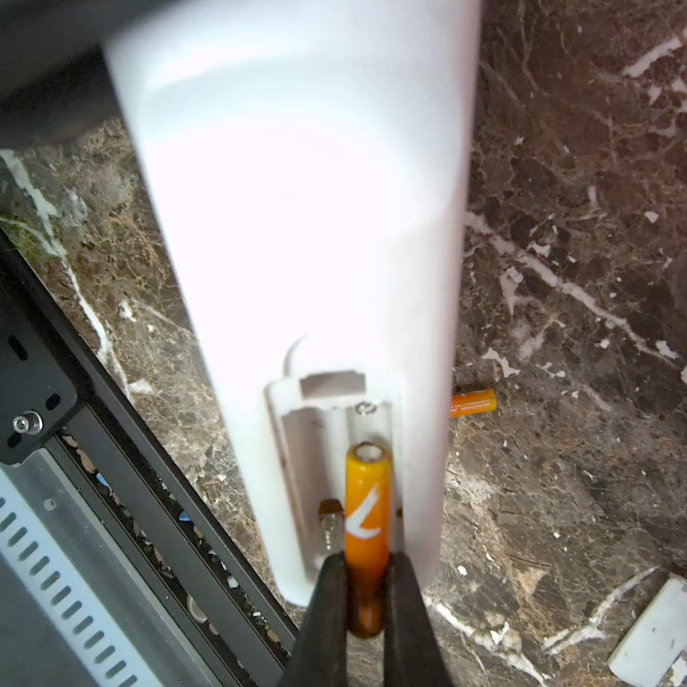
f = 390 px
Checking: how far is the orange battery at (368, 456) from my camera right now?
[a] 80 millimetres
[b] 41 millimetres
a
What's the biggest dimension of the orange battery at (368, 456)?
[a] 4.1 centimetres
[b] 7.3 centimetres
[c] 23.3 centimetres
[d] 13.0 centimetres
a
